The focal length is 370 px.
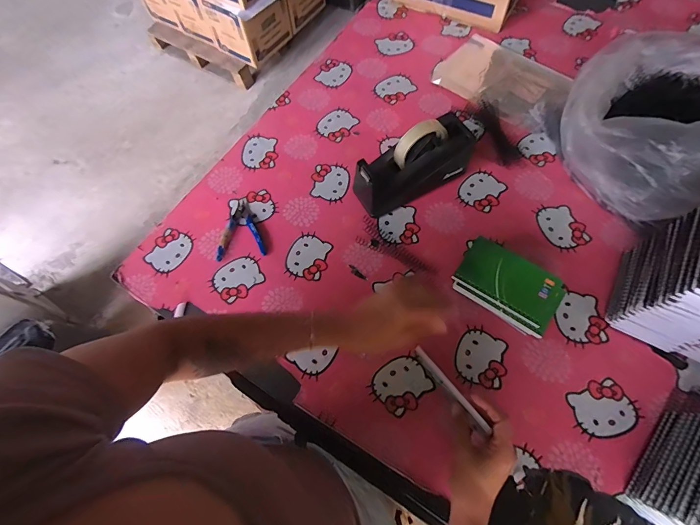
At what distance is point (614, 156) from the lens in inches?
22.69

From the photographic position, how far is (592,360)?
1.813 feet

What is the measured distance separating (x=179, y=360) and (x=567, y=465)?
0.517 meters

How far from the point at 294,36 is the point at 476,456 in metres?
2.470

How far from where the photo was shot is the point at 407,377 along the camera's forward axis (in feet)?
1.826

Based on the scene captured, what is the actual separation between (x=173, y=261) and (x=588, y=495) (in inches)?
28.46

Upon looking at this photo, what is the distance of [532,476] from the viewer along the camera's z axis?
49.7cm

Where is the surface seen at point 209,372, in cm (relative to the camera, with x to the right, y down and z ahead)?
(-17.0, 13.3, 44.7)

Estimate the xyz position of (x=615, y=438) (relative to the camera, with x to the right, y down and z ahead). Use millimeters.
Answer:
(364, 242, 509)

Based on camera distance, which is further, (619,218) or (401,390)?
(619,218)

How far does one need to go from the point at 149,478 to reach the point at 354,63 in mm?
872

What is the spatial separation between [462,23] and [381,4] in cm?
21.5

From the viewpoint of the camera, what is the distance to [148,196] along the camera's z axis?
6.205ft

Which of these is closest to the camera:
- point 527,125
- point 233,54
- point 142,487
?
point 142,487

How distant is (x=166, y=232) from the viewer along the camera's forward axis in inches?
27.17

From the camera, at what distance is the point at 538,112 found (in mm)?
728

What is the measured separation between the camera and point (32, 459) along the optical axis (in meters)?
0.194

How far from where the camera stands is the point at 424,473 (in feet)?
1.661

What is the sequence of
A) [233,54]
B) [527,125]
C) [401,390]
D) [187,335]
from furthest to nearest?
[233,54]
[527,125]
[401,390]
[187,335]

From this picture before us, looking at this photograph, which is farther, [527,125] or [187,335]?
[527,125]

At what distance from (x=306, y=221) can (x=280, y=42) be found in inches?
78.09

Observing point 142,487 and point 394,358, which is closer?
point 142,487

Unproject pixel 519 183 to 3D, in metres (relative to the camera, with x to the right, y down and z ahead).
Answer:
(0.313, -0.145, 0.685)
